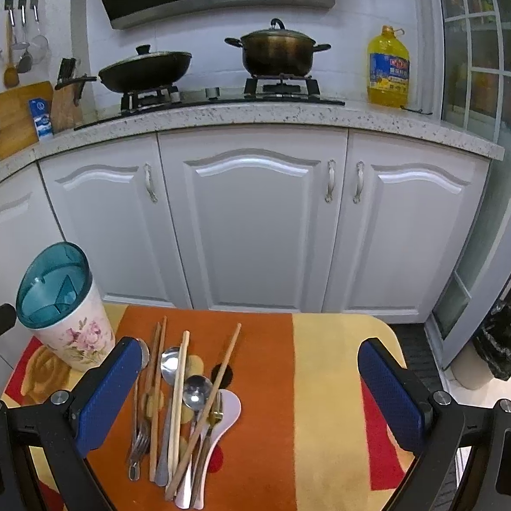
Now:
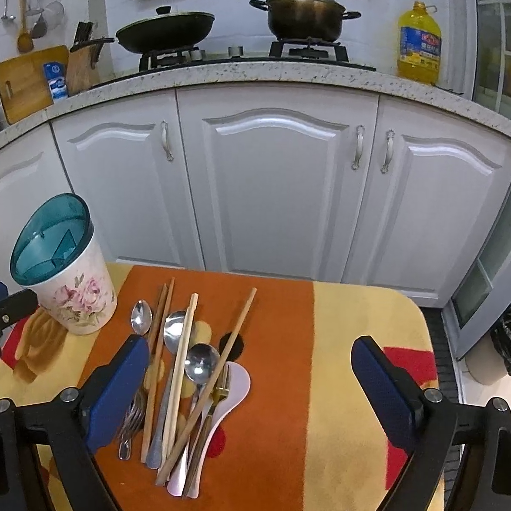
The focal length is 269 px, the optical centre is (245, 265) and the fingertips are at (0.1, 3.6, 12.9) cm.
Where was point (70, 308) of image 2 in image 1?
[75, 348]
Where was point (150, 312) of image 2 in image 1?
[147, 349]
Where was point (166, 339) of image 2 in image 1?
[164, 372]
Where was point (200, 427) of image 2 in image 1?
[200, 447]
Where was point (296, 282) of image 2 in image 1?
[277, 315]
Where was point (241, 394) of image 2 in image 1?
[234, 417]
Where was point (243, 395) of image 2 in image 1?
[235, 418]
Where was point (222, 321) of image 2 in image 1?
[212, 354]
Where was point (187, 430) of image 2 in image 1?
[189, 450]
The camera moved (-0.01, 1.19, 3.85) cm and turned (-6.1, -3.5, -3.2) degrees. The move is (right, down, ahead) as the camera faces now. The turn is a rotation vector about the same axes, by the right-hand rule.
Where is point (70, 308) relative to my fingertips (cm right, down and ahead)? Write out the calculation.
In image 1: (75, 348)
Lens distortion: too large to triangulate
Estimated depth ~ 25.2 cm
Right of the camera ~ -19.5 cm
Down from the camera ~ 4.8 cm
Offset = (right, down, depth) - fingertips = (-19.5, 4.8, 25.2) - (0.1, 3.6, 12.9) = (-19.6, 1.2, 12.3) cm
Between the fingers? no
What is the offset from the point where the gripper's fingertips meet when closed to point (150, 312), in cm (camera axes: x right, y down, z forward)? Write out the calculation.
In image 1: (147, 349)
Lens distortion: too large to triangulate
Estimated depth ~ 30.8 cm
Right of the camera ~ -11.5 cm
Down from the camera ~ 5.7 cm
Offset = (right, down, depth) - fingertips = (-11.5, 5.7, 30.8) - (0.1, 3.6, 12.9) = (-11.6, 2.1, 17.9) cm
Between the fingers? no
